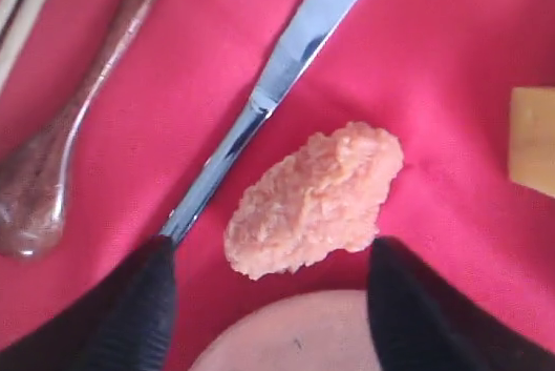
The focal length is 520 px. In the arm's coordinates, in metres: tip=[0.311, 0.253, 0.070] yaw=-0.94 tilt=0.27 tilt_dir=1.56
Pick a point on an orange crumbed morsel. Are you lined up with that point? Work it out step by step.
Orange crumbed morsel: pixel (312, 207)
Going straight down, the gripper lands at: (308, 198)
Error right in the picture ≈ 0.001 m
Error up in the picture ≈ -0.003 m
Picture right, in the arm's axes = (cos(yaw), sin(yaw)) = (cos(-0.94), sin(-0.94)) = (0.590, -0.808)
Picture up, in the arm's axes = (-sin(yaw), cos(yaw)) = (0.808, 0.590)
Move = error right × picture right + error up × picture up = 0.001 × (0.590, -0.808) + (-0.003) × (0.808, 0.590) = (-0.002, -0.003) m
Target = tip + move = (0.311, 0.253) + (-0.002, -0.003) = (0.309, 0.250) m
Distance to move = √((-0.002)² + (-0.003)²) = 0.004 m
Lined up (within 0.02 m)? 0.004 < 0.02, so yes
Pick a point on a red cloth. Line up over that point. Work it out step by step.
Red cloth: pixel (475, 11)
Going straight down, the gripper lands at: (308, 198)
Error right in the picture ≈ 0.052 m
Error up in the picture ≈ 0.063 m
Picture right, in the arm's axes = (cos(yaw), sin(yaw)) = (cos(-0.94), sin(-0.94)) = (0.590, -0.808)
Picture up, in the arm's axes = (-sin(yaw), cos(yaw)) = (0.808, 0.590)
Move = error right × picture right + error up × picture up = 0.052 × (0.590, -0.808) + 0.063 × (0.808, 0.590) = (0.082, -0.005) m
Target = tip + move = (0.311, 0.253) + (0.082, -0.005) = (0.393, 0.248) m
Distance to move = √(0.082² + (-0.005)²) = 0.082 m
Lined up already (within 0.02 m)? 0.082 ≥ 0.02, so no
